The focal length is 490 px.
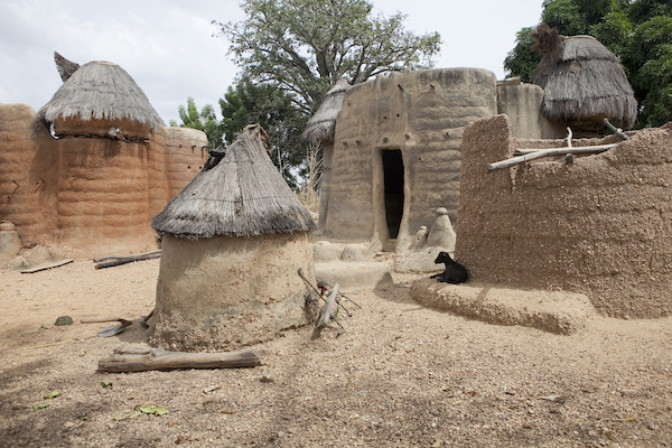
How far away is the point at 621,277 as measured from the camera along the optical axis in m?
4.39

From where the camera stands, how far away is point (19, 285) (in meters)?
7.92

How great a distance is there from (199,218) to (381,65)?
17.7 meters

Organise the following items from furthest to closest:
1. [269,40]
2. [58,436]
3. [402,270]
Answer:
[269,40] → [402,270] → [58,436]

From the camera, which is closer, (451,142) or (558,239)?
(558,239)

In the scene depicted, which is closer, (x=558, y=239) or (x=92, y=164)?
(x=558, y=239)

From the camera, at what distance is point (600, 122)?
396 inches

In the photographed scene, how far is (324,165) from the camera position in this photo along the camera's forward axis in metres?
11.9

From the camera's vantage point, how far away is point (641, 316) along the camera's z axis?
4387mm

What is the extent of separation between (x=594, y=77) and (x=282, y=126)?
12.6 m

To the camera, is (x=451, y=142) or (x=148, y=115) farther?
(x=148, y=115)

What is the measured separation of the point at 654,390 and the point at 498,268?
6.70 ft

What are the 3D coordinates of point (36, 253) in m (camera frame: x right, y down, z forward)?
(-5.81, 0.58, 9.43)

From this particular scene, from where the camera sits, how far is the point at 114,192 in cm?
995

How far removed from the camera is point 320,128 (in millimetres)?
11688

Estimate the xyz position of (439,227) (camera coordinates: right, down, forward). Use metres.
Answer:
(1.64, 0.06, 7.69)

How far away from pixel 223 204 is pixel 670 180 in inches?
161

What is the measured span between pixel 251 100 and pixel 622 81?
47.9 ft

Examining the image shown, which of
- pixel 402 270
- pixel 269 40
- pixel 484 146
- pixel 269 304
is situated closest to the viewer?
pixel 269 304

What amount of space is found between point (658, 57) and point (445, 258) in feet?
40.6

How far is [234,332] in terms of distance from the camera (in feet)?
13.7

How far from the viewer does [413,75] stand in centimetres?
874

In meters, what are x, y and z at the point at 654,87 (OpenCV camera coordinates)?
(8.90, -3.80, 13.58)
